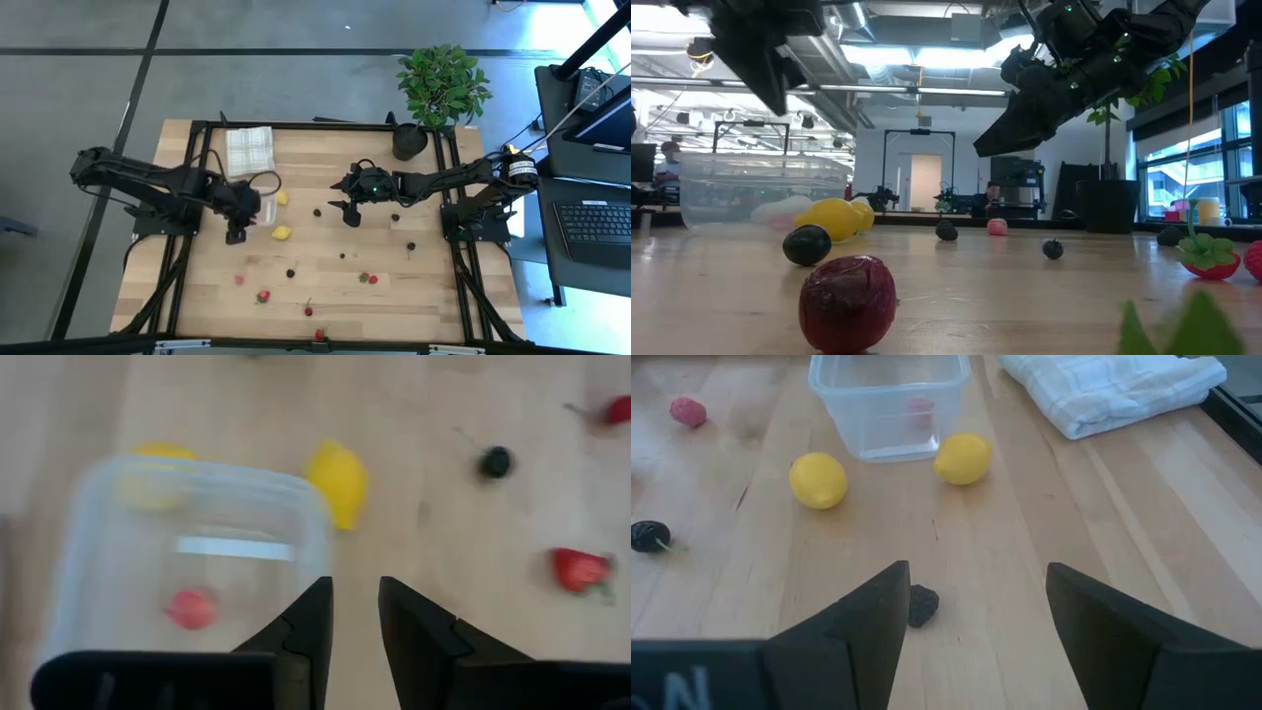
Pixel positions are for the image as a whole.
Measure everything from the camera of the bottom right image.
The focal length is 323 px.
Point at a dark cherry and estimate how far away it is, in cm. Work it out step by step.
Location: (649, 536)
Edge pixels: (650, 520), (650, 551)
Apparent size = 551 − 520 = 31 px
True size ≈ 2.3 cm
Distance = focal length × true size ÷ apparent size = 323 × 2.3 ÷ 31 = 24.0 cm
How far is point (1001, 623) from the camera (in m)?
0.213
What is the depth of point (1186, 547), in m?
0.247
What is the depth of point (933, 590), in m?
0.227
